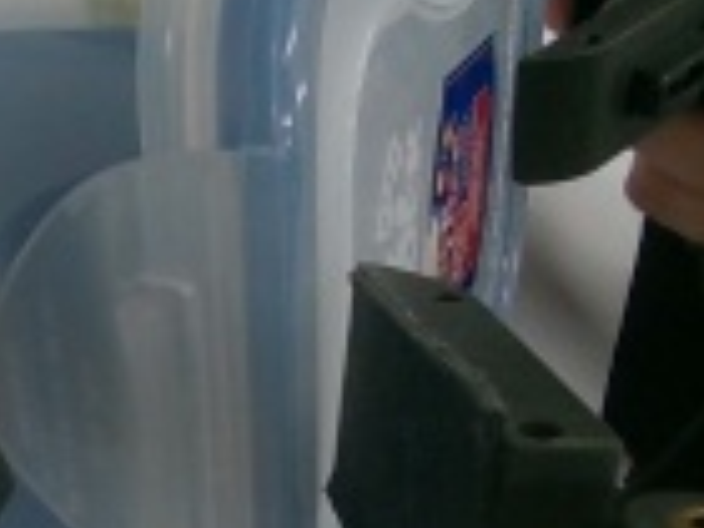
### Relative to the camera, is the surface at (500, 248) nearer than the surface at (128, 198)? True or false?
False

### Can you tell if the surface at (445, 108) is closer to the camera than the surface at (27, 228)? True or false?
False

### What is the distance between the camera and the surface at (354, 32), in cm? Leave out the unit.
12

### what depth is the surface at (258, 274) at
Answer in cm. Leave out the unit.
10

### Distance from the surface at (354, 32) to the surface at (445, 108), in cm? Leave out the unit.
5

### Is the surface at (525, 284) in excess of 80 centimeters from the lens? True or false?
False

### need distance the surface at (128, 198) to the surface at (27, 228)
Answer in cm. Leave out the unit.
2

